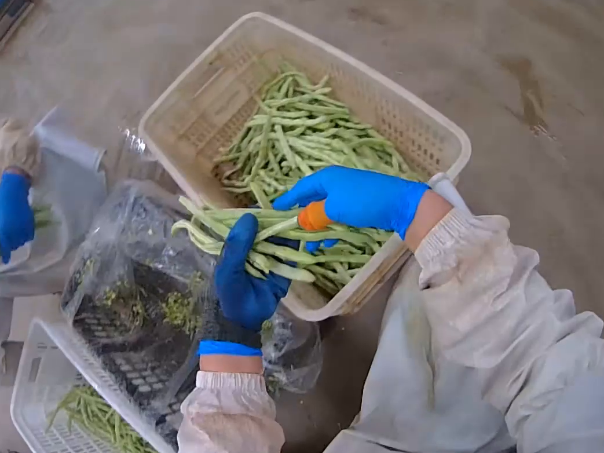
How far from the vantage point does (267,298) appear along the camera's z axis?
15.20 inches

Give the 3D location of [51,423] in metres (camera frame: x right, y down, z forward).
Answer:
(-0.799, 0.635, 0.805)

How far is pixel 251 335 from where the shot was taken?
1.202 ft

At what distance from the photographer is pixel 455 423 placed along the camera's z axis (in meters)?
0.34

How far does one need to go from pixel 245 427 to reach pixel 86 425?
1.01m

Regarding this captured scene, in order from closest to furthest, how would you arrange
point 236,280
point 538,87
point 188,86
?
point 236,280 → point 188,86 → point 538,87

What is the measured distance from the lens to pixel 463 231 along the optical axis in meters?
0.28

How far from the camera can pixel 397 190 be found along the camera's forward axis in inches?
12.45

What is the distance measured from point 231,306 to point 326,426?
0.62 meters

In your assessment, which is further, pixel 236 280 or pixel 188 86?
pixel 188 86

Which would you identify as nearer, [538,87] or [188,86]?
[188,86]

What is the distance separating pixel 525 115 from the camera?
85.3cm

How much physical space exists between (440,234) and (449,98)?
0.83 m

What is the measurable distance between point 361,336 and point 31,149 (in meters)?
0.82

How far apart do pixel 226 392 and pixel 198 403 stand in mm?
29

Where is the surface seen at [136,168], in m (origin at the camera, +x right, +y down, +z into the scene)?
(-0.582, -0.203, 1.151)

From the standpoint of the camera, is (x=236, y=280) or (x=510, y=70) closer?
(x=236, y=280)

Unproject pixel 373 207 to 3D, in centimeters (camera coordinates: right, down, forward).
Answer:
(6.5, -1.7, 32.0)

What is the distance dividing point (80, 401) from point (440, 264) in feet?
3.98

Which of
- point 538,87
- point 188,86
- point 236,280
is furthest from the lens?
point 538,87

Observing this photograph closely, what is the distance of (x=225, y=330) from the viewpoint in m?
0.35

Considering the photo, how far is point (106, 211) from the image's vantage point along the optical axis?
71.9 centimetres

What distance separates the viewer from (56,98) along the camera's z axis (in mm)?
1512
